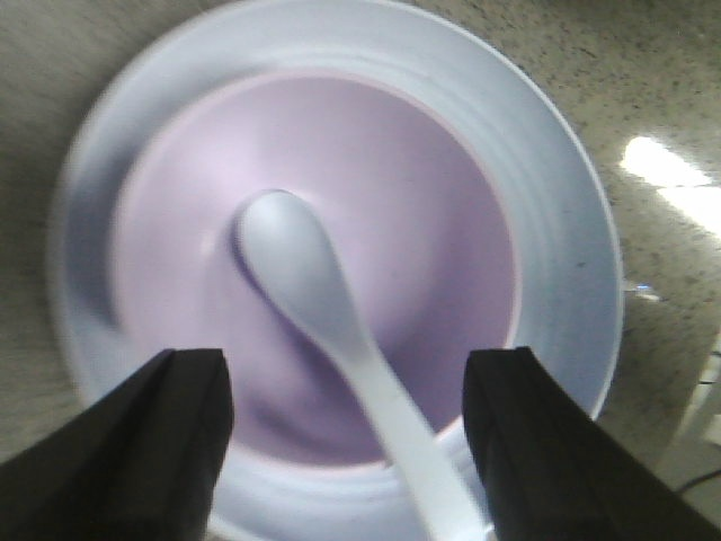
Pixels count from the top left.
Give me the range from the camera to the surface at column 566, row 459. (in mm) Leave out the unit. 76
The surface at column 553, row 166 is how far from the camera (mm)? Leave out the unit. 257
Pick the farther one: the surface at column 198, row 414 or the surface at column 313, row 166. surface at column 313, row 166
